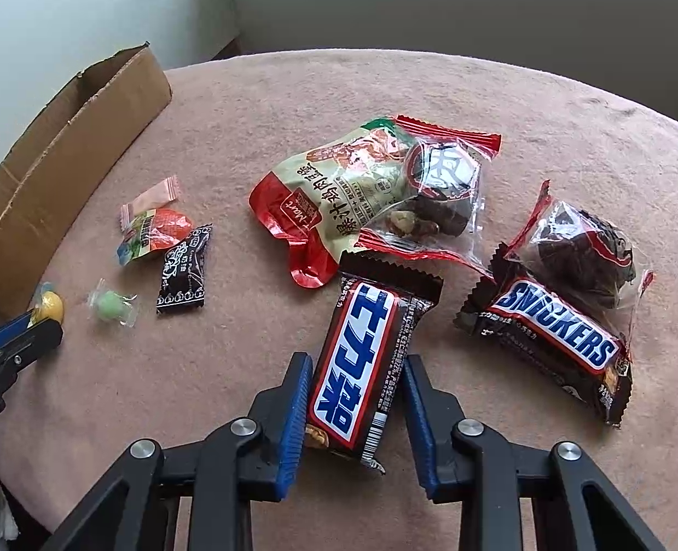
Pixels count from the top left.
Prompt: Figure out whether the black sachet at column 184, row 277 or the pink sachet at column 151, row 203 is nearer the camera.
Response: The black sachet.

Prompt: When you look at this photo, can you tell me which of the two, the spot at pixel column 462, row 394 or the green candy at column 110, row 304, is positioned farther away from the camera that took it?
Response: The green candy at column 110, row 304.

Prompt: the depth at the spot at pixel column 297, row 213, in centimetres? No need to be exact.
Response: Approx. 16 cm.

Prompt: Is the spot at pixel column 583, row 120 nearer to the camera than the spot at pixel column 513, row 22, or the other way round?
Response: The spot at pixel column 583, row 120.

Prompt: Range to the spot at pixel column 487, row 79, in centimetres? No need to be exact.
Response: Approx. 20 cm.

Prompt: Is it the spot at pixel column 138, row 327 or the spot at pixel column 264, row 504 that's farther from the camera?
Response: The spot at pixel column 138, row 327.

